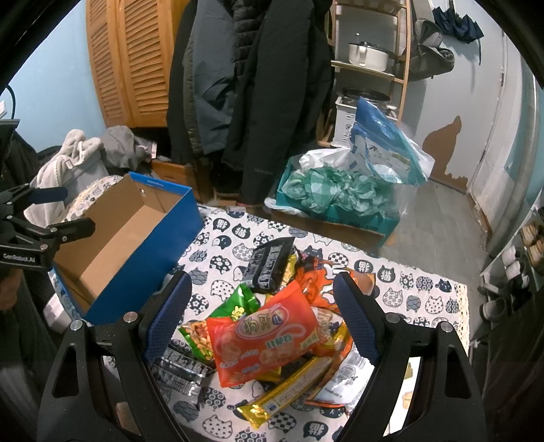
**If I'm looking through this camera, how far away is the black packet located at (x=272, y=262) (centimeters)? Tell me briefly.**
Looking through the camera, the black packet located at (x=272, y=262) is about 33cm away.

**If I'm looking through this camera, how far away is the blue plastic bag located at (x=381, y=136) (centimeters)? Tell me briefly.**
Looking through the camera, the blue plastic bag located at (x=381, y=136) is about 37cm away.

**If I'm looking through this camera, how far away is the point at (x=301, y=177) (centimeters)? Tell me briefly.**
Looking through the camera, the point at (x=301, y=177) is about 59cm away.

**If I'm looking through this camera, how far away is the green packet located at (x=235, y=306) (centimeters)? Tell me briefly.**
Looking through the camera, the green packet located at (x=235, y=306) is about 29cm away.

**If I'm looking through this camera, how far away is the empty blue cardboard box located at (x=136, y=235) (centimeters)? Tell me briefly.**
Looking through the camera, the empty blue cardboard box located at (x=136, y=235) is about 45cm away.

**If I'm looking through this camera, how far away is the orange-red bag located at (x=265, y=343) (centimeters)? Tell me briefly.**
Looking through the camera, the orange-red bag located at (x=265, y=343) is about 23cm away.

